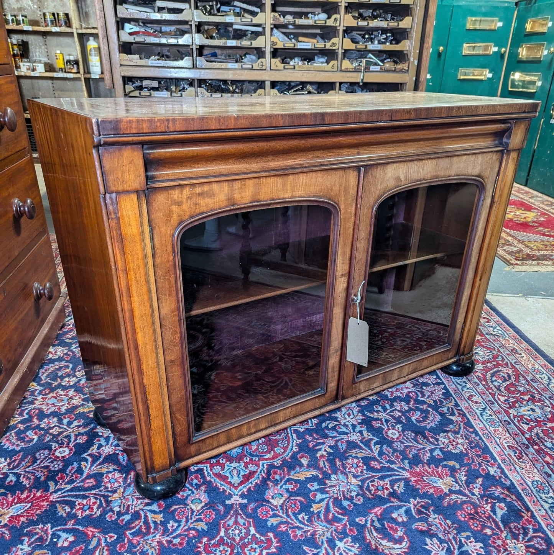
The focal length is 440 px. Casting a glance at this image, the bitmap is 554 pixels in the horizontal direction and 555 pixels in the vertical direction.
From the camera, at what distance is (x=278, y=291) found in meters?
1.17

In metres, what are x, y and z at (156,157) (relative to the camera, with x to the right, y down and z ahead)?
(-0.22, -0.22, 0.79)

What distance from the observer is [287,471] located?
1.18 m

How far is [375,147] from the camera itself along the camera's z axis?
104 centimetres

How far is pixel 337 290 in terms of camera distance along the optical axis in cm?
115

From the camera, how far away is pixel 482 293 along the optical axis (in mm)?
1425

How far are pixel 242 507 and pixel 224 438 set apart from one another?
0.17m

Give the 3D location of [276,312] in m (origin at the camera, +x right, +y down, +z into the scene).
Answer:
(0.00, 0.10, 1.25)

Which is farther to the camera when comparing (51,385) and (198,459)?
(51,385)

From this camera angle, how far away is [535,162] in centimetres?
423

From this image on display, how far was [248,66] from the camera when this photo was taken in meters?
2.85

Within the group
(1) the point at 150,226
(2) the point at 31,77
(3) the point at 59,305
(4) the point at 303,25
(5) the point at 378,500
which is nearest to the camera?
(1) the point at 150,226

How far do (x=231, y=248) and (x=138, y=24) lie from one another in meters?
2.41

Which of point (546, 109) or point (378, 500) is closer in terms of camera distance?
point (378, 500)

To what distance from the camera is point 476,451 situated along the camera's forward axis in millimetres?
1262

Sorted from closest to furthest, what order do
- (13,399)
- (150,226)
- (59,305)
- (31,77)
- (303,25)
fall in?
(150,226) < (13,399) < (59,305) < (303,25) < (31,77)

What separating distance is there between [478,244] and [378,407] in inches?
23.8

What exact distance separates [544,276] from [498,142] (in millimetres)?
1536

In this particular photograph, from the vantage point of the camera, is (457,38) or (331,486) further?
(457,38)

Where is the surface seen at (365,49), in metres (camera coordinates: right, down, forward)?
(0.59, -1.52, 2.92)

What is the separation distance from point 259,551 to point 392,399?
26.6 inches

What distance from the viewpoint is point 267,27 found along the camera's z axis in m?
2.78

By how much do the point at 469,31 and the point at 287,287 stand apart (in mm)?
4588
